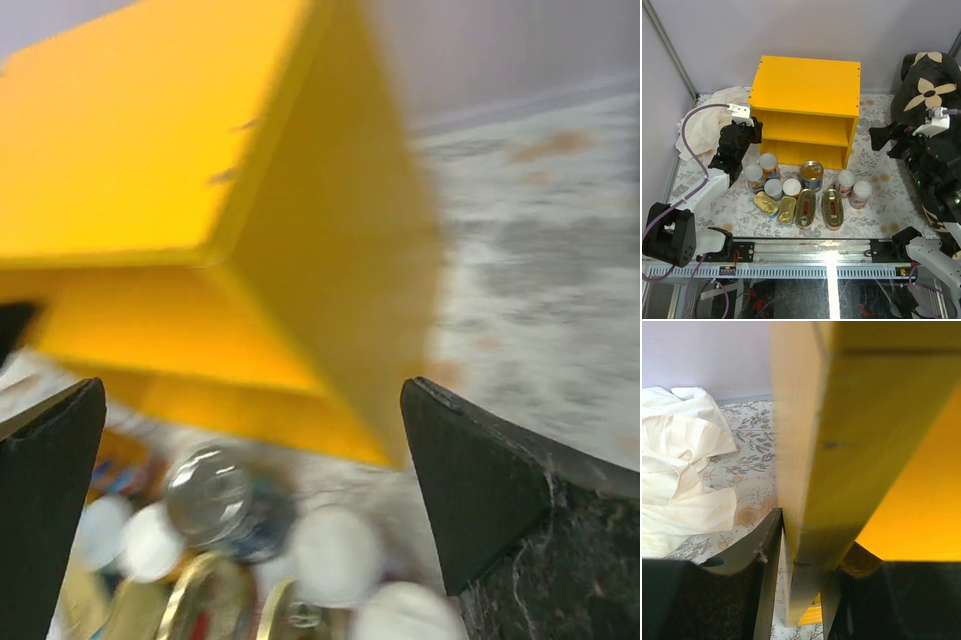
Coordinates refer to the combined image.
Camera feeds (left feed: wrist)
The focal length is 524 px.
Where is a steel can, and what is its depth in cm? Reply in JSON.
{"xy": [209, 493], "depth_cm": 43.4}
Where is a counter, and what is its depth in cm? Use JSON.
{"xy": [552, 267], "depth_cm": 50.3}
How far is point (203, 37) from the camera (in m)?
0.309
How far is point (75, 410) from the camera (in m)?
0.126
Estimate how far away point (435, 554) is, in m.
0.430
